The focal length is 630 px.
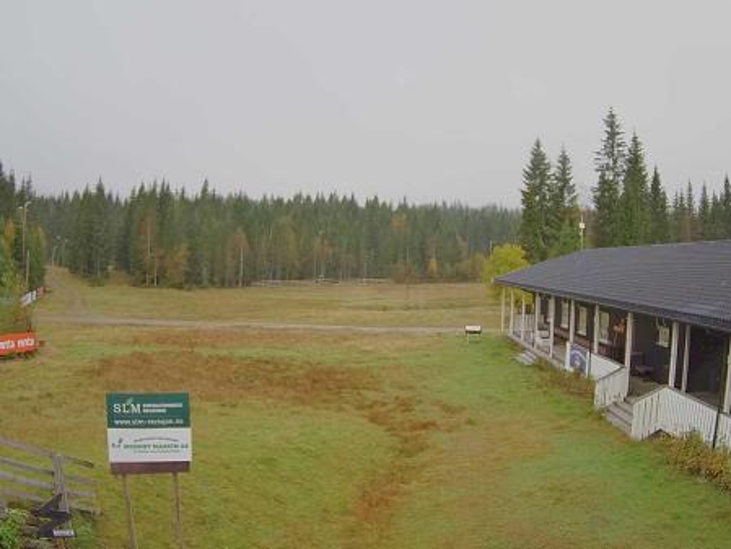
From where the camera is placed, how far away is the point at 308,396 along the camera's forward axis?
25440 millimetres

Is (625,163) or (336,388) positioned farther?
(625,163)

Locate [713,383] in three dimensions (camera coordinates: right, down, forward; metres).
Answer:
(10.73, 3.36, 19.04)

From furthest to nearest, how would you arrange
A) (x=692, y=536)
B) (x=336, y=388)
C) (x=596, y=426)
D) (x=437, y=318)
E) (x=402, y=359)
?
(x=437, y=318)
(x=402, y=359)
(x=336, y=388)
(x=596, y=426)
(x=692, y=536)

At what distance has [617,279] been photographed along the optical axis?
25.4 meters

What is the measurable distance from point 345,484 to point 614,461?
6.83 metres

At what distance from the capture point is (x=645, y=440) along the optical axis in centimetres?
1680

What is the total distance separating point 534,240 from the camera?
2493 inches

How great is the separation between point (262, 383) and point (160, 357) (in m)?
8.40

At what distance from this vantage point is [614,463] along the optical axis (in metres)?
15.6

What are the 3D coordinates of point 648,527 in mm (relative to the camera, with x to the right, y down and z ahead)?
(5476, 4876, 11989)

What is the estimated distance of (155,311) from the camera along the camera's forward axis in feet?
219

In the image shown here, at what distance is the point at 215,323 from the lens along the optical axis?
5514 cm

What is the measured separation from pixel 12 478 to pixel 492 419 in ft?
49.2

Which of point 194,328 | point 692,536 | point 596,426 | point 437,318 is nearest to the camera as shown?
point 692,536

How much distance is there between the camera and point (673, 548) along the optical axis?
36.4 ft

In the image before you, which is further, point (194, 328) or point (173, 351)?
point (194, 328)

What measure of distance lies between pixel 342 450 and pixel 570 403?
8.78 m

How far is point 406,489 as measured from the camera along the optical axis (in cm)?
1582

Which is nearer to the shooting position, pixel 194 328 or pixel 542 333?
pixel 542 333

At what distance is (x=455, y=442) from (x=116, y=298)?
67272 millimetres

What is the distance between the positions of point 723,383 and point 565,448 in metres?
4.57

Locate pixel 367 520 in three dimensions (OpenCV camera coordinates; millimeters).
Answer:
(42, 5513, 14107)
